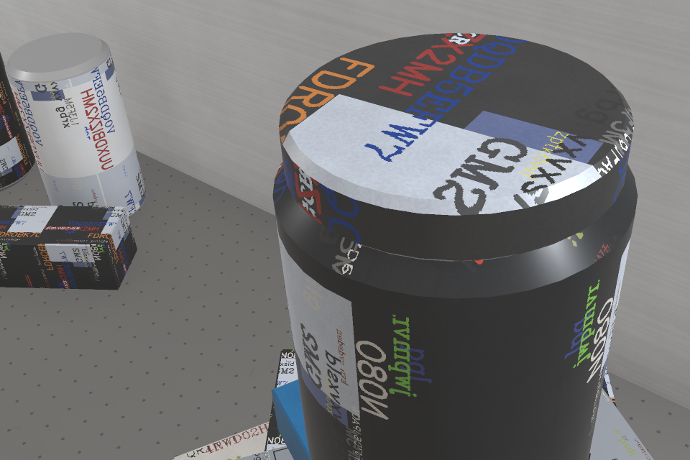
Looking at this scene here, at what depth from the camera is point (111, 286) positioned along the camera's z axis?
1.723ft

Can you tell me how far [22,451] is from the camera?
43.0 cm

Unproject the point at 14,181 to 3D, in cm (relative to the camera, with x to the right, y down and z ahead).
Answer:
(-25.1, -3.7, 62.7)

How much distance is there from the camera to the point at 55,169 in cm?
54.7

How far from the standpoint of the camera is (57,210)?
0.54m

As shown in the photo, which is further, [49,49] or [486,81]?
[49,49]

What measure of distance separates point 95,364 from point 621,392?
293 mm

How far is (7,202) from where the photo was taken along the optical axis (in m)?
0.61

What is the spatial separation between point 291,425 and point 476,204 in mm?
174

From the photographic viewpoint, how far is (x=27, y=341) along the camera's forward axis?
0.49 m

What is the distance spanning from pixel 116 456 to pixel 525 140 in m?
0.33

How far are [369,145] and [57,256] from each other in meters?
0.39

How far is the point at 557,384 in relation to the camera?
18.7cm

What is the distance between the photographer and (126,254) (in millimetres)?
539

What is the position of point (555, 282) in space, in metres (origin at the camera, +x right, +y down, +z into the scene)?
(0.042, 0.010, 0.166)

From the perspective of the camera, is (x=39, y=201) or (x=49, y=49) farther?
(x=39, y=201)

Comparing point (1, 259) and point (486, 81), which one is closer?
point (486, 81)
